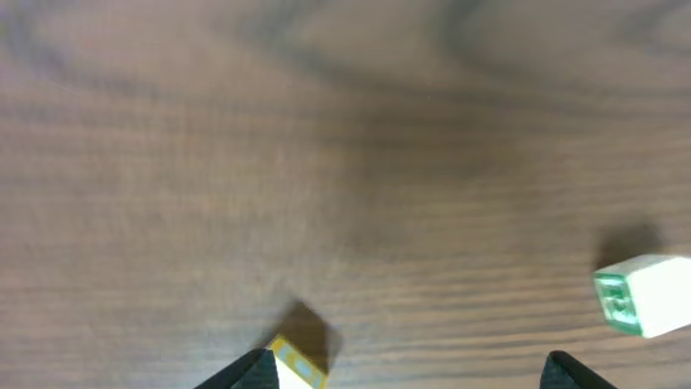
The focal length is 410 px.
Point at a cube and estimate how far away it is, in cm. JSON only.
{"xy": [650, 287], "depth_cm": 18.2}
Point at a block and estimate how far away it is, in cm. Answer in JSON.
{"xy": [303, 379], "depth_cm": 16.6}
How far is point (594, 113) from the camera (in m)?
0.22
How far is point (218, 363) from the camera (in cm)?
18.7
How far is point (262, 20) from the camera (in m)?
0.20
